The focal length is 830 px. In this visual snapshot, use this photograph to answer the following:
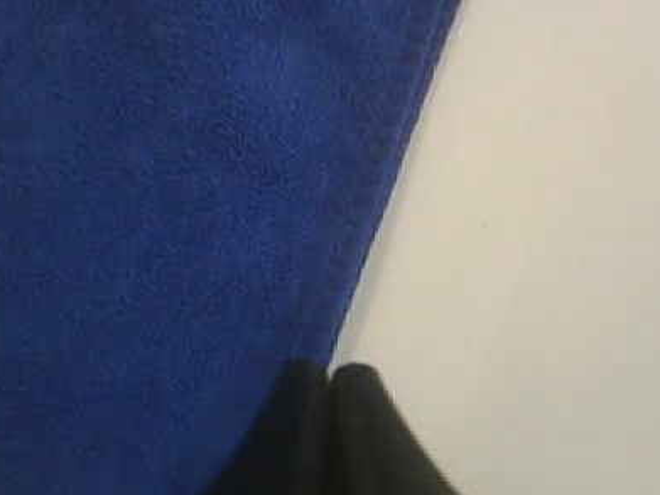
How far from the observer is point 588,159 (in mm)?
191

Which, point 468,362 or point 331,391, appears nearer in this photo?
point 331,391

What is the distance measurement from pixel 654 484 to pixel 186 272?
0.119m

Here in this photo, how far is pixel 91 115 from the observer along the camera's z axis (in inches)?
7.12

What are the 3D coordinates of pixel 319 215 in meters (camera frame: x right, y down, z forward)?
(-0.002, -0.007, 0.185)

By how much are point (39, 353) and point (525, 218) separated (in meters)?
0.114

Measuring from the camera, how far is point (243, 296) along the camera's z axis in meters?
0.187

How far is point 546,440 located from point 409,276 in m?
0.050

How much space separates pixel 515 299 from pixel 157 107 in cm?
9.2

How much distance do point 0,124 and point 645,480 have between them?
0.167m

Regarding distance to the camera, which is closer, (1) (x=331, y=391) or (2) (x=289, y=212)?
(1) (x=331, y=391)

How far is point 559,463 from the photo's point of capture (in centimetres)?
19.7

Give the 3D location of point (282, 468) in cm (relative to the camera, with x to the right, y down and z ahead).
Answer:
(-0.5, 2.3, 8.8)

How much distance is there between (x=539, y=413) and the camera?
0.644 feet

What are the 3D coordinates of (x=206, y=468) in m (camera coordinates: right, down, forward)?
(-0.028, 0.050, 0.191)

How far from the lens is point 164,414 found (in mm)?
189

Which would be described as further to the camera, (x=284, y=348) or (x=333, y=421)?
(x=284, y=348)

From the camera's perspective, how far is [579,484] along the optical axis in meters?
0.198

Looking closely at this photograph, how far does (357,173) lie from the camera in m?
0.183

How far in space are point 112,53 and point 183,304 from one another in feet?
0.187

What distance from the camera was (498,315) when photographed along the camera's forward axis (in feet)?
0.636
